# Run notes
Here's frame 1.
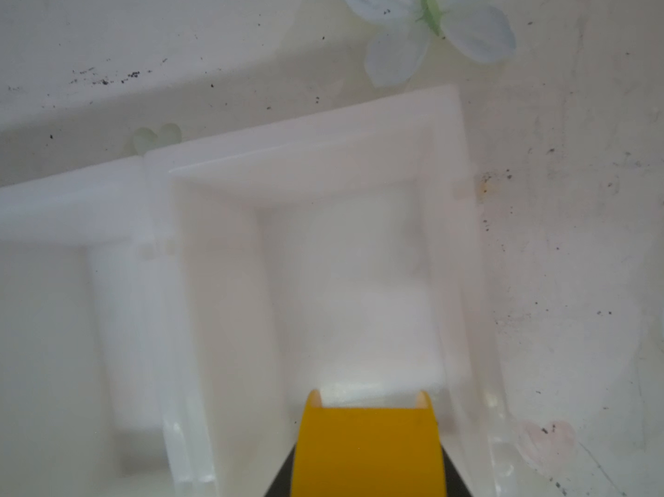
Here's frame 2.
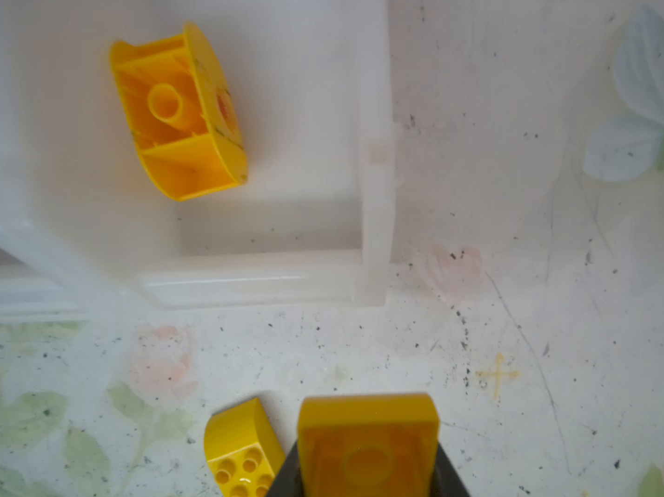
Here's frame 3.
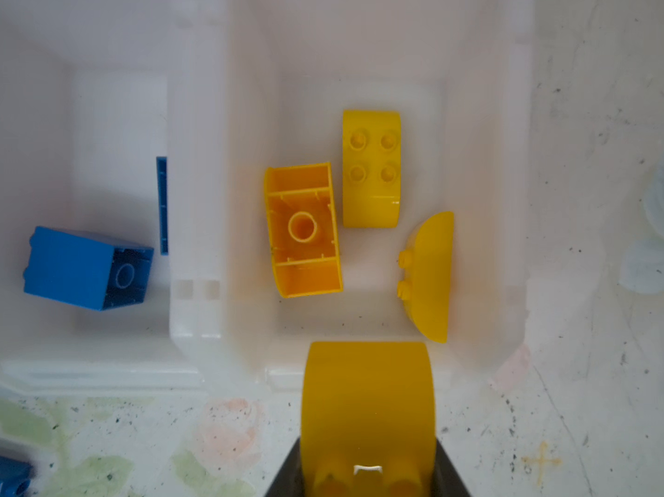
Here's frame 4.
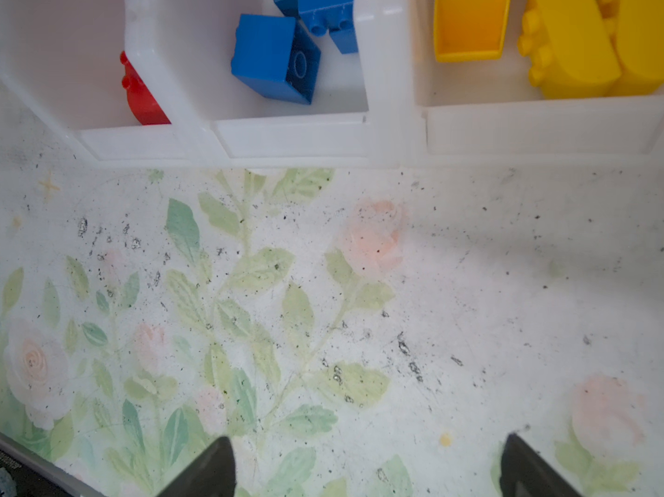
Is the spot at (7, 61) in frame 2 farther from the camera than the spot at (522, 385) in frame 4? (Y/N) N
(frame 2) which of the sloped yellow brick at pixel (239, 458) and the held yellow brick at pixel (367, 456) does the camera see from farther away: The sloped yellow brick
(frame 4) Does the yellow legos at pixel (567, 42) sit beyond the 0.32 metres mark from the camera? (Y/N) N
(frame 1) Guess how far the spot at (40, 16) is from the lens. 0.261 metres
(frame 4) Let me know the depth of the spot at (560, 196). 0.161 metres
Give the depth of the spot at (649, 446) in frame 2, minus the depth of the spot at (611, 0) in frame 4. 0.042 metres
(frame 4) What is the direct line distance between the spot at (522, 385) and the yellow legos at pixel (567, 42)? 0.164 metres
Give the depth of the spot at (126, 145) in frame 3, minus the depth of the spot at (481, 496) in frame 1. 0.080 metres
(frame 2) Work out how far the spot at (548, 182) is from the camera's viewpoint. 0.160 metres
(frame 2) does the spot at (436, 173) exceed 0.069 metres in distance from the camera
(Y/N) Y
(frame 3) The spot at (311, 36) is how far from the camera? 0.167 metres
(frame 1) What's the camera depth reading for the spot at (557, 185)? 0.176 metres
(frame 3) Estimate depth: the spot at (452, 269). 0.154 metres
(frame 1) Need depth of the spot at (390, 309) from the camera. 0.189 metres
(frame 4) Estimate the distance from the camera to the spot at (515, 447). 0.078 metres
